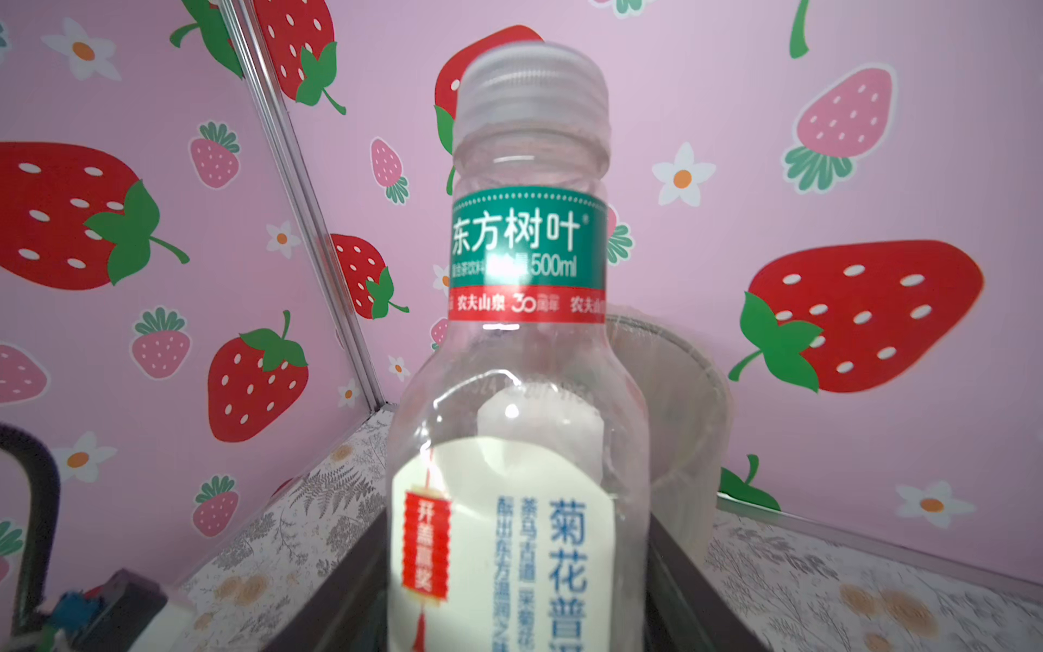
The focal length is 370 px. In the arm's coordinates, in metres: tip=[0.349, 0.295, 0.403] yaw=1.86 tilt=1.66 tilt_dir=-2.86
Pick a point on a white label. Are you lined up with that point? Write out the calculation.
White label: pixel (501, 517)
Spot straight below the gripper: (510, 526)
Error right in the image ≈ 0.002 m
Error up in the image ≈ -0.024 m (as if seen from straight overhead; perspective puts the point's pixel above the landing spot)
Image right, in the arm's axes = (cos(yaw), sin(yaw)) = (cos(1.86), sin(1.86)) = (-0.285, 0.958)
Image up, in the arm's axes = (-sin(yaw), cos(yaw)) = (-0.958, -0.285)
Move = error right × image right + error up × image up = 0.002 × (-0.285, 0.958) + (-0.024) × (-0.958, -0.285) = (0.022, 0.009) m
Target = tip + move = (0.349, 0.295) + (0.022, 0.009) = (0.371, 0.304) m
Distance to move = √(0.022² + 0.009²) = 0.024 m
Lined up (within 0.02 m)? 0.024 ≥ 0.02, so no
